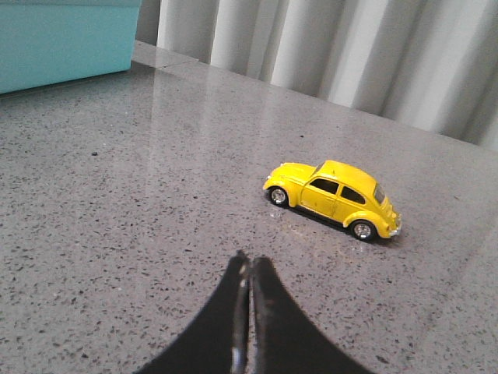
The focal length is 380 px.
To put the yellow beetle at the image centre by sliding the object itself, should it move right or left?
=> left
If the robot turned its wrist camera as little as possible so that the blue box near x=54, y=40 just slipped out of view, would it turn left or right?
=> right
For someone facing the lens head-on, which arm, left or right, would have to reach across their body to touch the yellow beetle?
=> right
